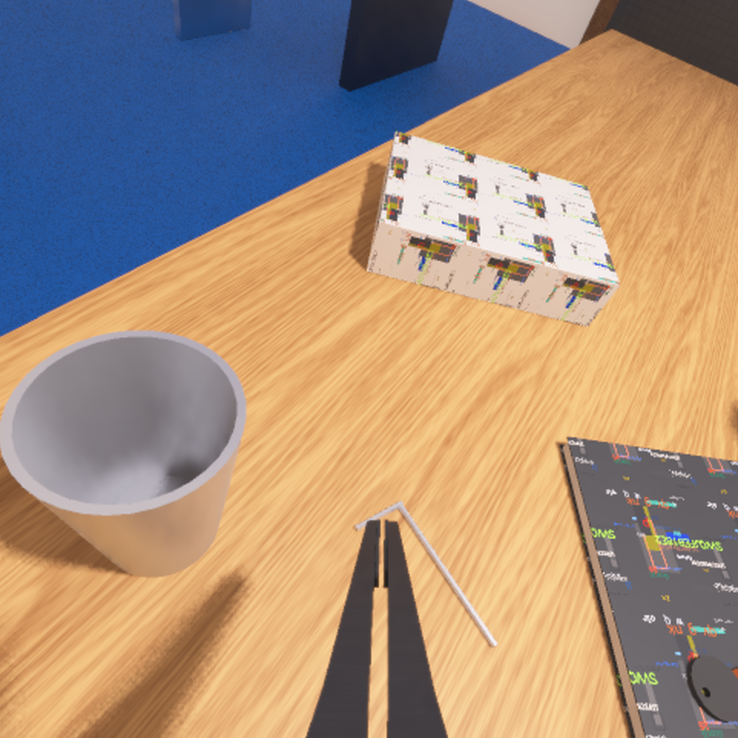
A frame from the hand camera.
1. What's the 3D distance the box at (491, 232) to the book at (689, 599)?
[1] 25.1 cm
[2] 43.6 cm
1
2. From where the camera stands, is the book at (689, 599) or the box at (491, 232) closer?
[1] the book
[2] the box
1
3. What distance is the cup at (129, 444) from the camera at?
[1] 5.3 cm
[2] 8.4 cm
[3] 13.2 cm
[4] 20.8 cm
4
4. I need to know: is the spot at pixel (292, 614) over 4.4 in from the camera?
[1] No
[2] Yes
2
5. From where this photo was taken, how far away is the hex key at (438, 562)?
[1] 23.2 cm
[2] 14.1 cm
1
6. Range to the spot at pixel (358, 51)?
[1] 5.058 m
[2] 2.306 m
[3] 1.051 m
2
